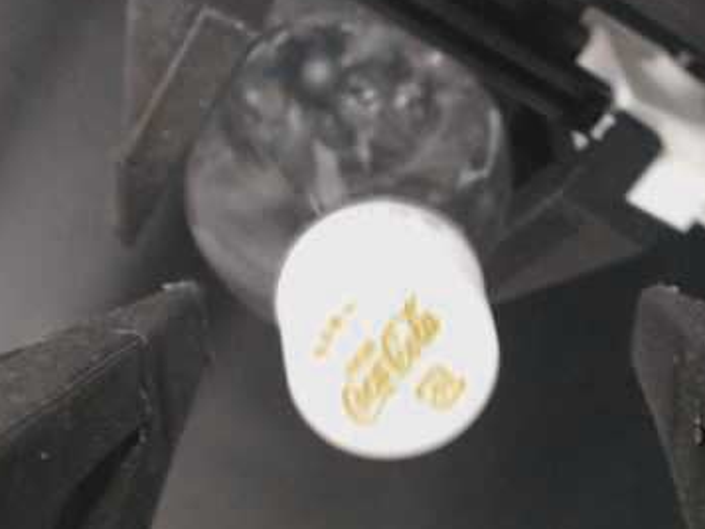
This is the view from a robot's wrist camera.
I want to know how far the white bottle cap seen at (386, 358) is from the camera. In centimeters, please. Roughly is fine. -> 18 centimetres
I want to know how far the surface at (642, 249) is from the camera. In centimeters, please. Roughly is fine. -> 26 centimetres
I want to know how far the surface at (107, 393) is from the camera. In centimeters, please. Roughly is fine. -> 12 centimetres
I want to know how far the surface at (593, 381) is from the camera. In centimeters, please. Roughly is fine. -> 40 centimetres
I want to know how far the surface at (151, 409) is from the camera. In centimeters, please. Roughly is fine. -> 13 centimetres
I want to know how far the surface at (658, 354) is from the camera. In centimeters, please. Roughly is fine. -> 15 centimetres
